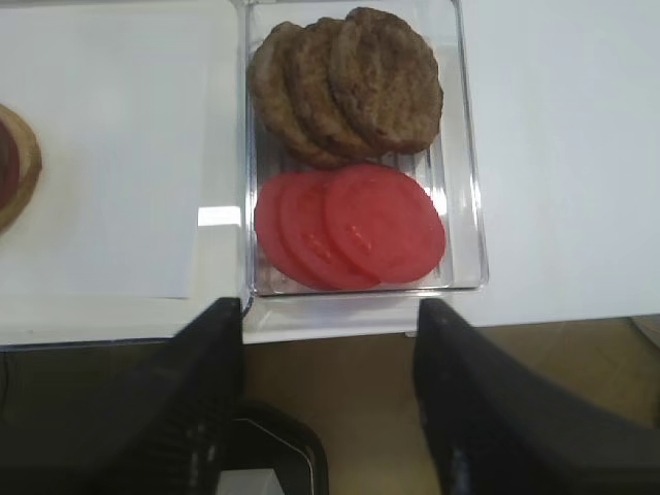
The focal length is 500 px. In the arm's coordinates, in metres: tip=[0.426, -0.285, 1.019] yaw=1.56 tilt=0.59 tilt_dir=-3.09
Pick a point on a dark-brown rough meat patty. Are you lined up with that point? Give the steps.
Dark-brown rough meat patty: at (384, 67)
Spot straight below the gripper: (341, 337)
Gap right in the picture ~ 0.025 m
Gap up in the picture ~ 0.161 m
Picture right, in the arm's axes = (cos(yaw), sin(yaw)) = (cos(1.56), sin(1.56)) = (0.011, 1.000)
Picture up, in the arm's axes = (-sin(yaw), cos(yaw)) = (-1.000, 0.011)
Move = gap right * picture right + gap up * picture up = 0.025 * (0.011, 1.000) + 0.161 * (-1.000, 0.011) = (-0.161, 0.027) m
Target = tip + move = (0.426, -0.285) + (-0.161, 0.027) = (0.265, -0.258) m
Distance to move = sqrt((-0.161)**2 + 0.027**2) = 0.163 m
Lined up (within 0.02 m)? 0.163 >= 0.02, so no
